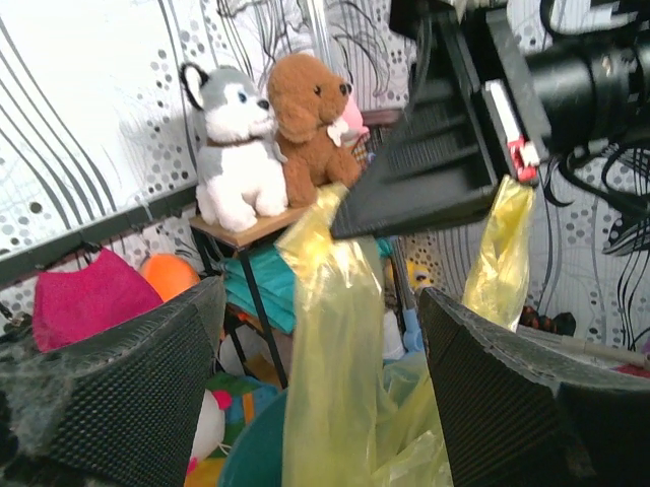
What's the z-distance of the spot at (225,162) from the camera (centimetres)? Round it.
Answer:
Approximately 58 cm.
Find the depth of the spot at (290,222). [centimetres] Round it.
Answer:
Approximately 62 cm.
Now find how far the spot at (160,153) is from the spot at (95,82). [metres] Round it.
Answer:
Approximately 0.14 m.
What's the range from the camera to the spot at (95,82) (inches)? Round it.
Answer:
Approximately 24 in.
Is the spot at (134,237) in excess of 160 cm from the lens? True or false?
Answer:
False.
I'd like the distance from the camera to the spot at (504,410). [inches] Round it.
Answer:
Approximately 3 in.
